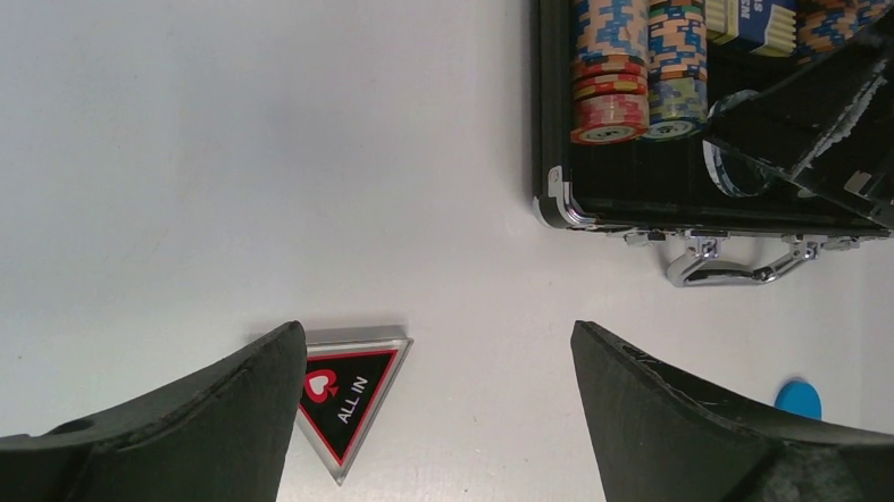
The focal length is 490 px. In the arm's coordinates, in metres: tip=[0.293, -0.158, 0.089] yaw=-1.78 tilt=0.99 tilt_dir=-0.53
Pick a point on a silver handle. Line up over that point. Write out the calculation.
Silver handle: pixel (684, 272)
Where the gripper would land: (363, 319)
Offset right in the image ≈ 0.191 m
Offset up in the image ≈ 0.024 m
Image right, in the arm's axes = (cos(yaw), sin(yaw)) = (cos(-1.78), sin(-1.78)) = (-0.208, -0.978)
Image up, in the arm's axes = (-sin(yaw), cos(yaw)) = (0.978, -0.208)
Move = offset right × image right + offset up × image up = 0.191 × (-0.208, -0.978) + 0.024 × (0.978, -0.208) = (-0.016, -0.192) m
New position = tip + move = (0.293, -0.158) + (-0.016, -0.192) = (0.277, -0.350) m
Length of the move = √((-0.016)² + (-0.192)²) = 0.193 m
Lined up already (within 0.02 m)? 0.193 ≥ 0.02, so no
